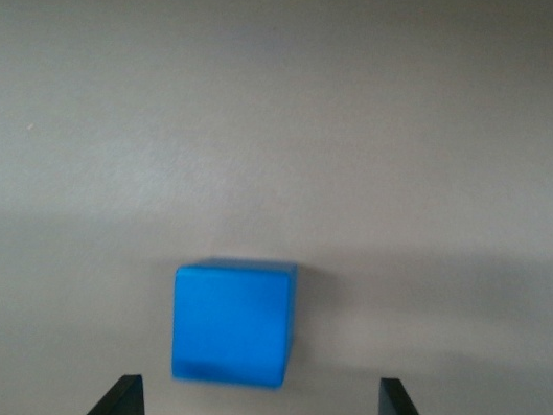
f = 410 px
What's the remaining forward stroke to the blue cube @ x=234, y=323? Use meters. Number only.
0.011
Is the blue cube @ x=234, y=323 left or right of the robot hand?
left
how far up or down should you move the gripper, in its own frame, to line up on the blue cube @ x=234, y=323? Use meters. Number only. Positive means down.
-0.024
